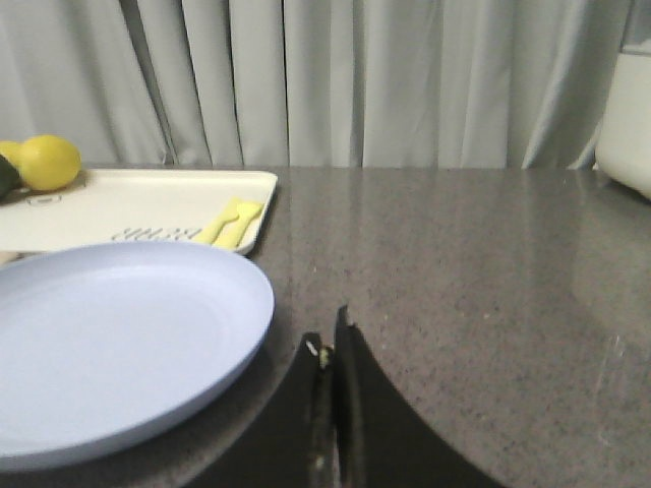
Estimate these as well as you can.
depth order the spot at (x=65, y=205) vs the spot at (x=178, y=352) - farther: the spot at (x=65, y=205)
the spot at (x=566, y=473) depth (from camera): 23.5 cm
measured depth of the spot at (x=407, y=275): 42.6 cm
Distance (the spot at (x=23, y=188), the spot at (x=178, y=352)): 43.1 cm
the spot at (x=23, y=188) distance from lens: 62.5 cm
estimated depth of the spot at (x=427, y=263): 44.5 cm
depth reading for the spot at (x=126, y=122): 76.5 cm
